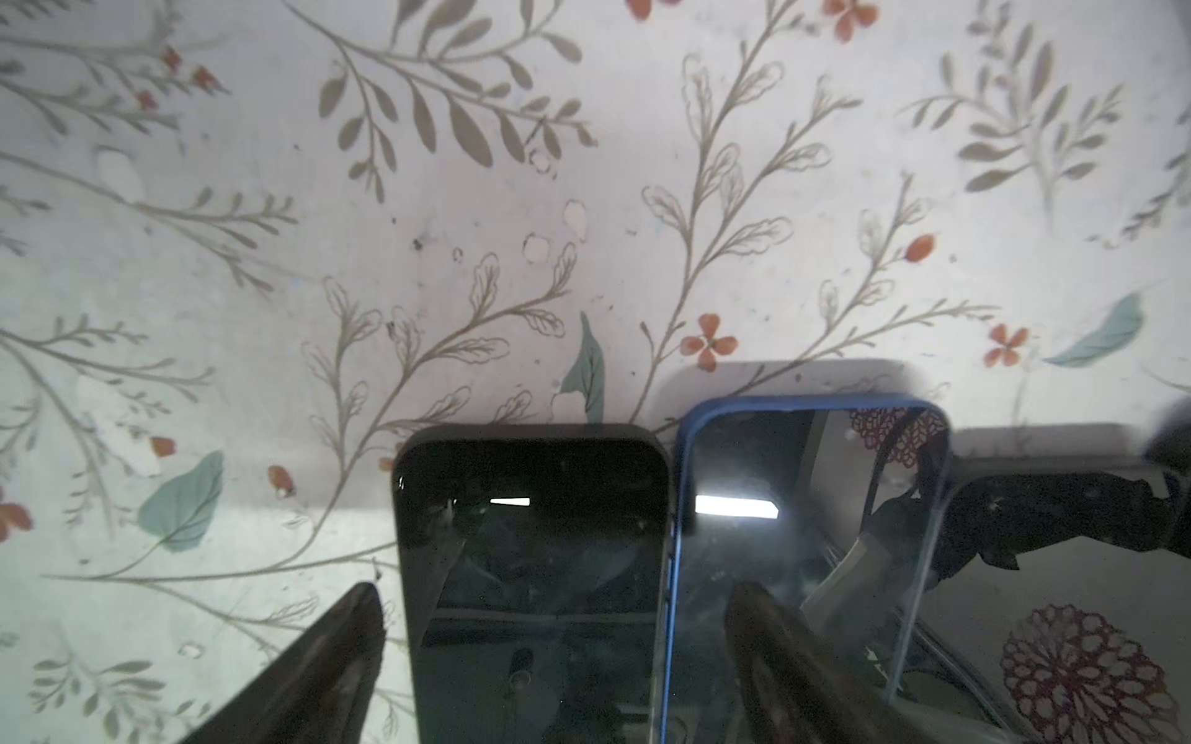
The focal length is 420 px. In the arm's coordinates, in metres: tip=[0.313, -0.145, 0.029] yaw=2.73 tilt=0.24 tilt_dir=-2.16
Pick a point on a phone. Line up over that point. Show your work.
Phone: at (535, 513)
Going straight down, the gripper lands at: (564, 551)
Gap right in the picture: about -0.007 m
Gap up in the picture: about 0.012 m
Picture right, in the arm's axes = (cos(yaw), sin(yaw)) = (cos(2.73), sin(2.73)) = (-0.916, 0.400)
Picture up, in the arm's axes = (-sin(yaw), cos(yaw)) = (-0.400, -0.916)
Move = gap right * picture right + gap up * picture up = -0.007 * (-0.916, 0.400) + 0.012 * (-0.400, -0.916) = (0.002, -0.014) m
New position = tip + move = (0.313, -0.145) + (0.002, -0.014) = (0.315, -0.159) m
Length of the move = sqrt(0.002^2 + (-0.014)^2) = 0.014 m
Lined up before the move (within 0.02 m)? 0.014 < 0.02, so yes
